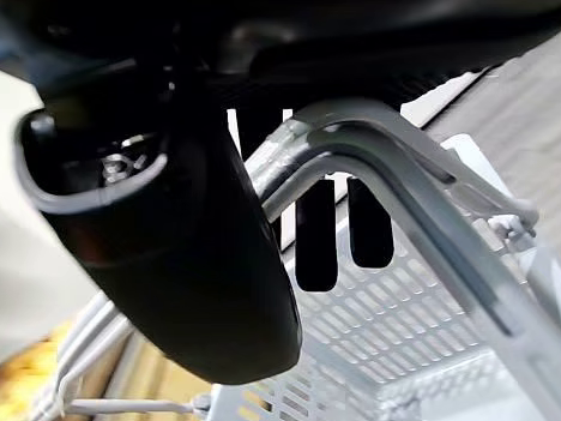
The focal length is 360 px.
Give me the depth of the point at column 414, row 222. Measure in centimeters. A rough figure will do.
The photo places the point at column 414, row 222 at a depth of 8 cm.

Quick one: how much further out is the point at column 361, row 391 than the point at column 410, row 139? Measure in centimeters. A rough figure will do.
Along the optical axis, the point at column 361, row 391 is offset behind the point at column 410, row 139 by 29 cm.

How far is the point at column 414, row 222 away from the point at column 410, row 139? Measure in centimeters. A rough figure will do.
The point at column 414, row 222 and the point at column 410, row 139 are 2 cm apart.

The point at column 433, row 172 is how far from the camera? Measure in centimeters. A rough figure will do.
The point at column 433, row 172 has a depth from the camera of 10 cm.

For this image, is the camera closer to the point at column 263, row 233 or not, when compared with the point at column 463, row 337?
yes

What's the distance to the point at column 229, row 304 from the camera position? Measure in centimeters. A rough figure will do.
The distance from the camera to the point at column 229, row 304 is 6 cm.

